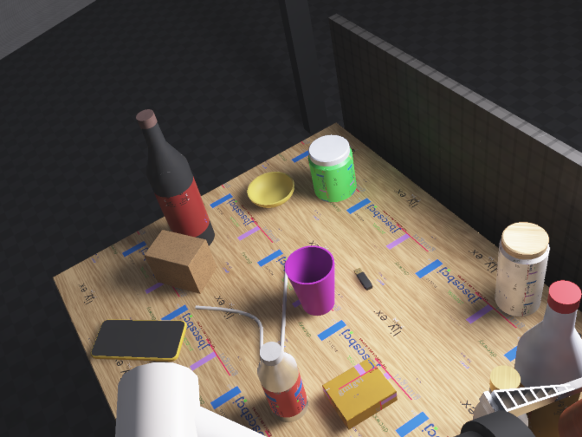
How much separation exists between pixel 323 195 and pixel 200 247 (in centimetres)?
26.9

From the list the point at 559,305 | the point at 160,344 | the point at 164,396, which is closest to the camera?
the point at 164,396

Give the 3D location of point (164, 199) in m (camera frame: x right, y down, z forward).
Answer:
(-0.224, -0.033, 1.119)

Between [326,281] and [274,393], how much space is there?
0.657 ft

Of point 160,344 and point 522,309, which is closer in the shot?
point 522,309

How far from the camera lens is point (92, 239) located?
8.052 feet

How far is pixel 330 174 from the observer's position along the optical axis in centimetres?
118.6

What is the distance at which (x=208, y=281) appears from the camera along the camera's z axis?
115.9cm

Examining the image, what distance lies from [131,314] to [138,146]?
1800 mm

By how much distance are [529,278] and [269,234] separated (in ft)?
1.571

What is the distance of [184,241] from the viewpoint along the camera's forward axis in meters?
1.130

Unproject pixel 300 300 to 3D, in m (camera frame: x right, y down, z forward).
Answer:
(0.016, 0.134, 1.047)

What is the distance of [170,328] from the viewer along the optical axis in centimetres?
109.1

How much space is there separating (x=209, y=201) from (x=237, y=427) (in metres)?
0.833

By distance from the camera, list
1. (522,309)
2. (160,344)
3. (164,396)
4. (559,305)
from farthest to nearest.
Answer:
(160,344), (522,309), (559,305), (164,396)

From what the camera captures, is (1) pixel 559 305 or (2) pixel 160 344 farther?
(2) pixel 160 344

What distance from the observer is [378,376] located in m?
0.939

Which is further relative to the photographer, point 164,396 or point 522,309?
point 522,309

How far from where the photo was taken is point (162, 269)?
1.134 metres

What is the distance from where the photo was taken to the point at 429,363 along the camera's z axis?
0.972 m

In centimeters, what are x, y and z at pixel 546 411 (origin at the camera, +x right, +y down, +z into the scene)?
(30.1, 22.7, 77.0)

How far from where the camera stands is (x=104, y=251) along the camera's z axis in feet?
4.144

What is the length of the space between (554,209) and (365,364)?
1.186ft
